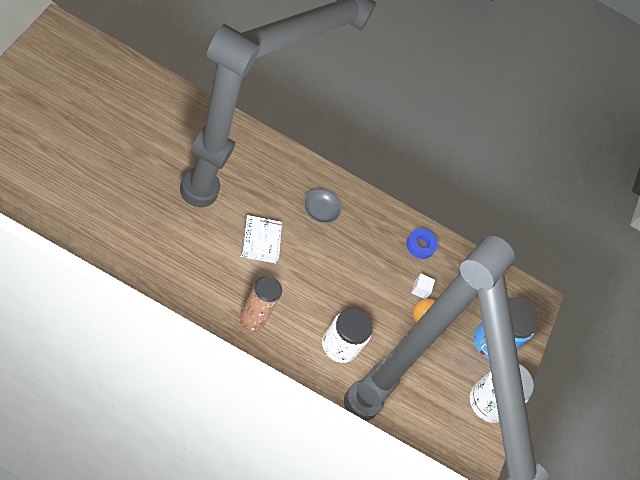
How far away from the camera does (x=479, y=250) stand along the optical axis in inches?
54.93

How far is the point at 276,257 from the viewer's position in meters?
1.963

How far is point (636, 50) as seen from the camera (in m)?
3.916

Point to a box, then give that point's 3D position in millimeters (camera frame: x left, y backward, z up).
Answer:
(261, 239), at (117, -1970, 1)

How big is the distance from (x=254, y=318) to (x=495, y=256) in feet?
1.985

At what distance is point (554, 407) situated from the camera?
9.793 ft

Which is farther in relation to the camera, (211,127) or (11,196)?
(11,196)

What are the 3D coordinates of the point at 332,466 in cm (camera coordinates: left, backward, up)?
(-2.0, -160.8, -37.0)

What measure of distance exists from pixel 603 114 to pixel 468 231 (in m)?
0.854

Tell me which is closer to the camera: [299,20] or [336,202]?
[299,20]

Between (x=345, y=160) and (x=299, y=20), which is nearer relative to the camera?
(x=299, y=20)

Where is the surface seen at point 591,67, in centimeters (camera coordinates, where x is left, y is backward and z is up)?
(-104.5, -379.1, 66.4)

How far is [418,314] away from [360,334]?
0.178 meters

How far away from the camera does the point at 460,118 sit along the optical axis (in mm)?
3465

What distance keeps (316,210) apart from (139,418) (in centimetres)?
57.1

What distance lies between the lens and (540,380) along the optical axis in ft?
9.904

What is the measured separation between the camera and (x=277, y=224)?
199.8 cm

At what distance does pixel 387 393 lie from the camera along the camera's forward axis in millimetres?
1780
